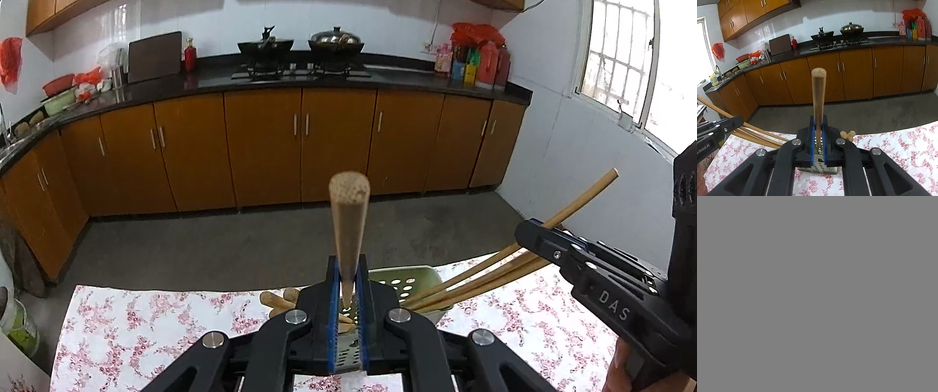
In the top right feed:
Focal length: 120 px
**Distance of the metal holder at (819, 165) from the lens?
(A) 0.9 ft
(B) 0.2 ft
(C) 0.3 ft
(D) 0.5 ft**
(A)

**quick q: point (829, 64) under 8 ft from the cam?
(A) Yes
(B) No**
(A)

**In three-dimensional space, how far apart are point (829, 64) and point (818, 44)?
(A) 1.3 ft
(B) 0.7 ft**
(A)

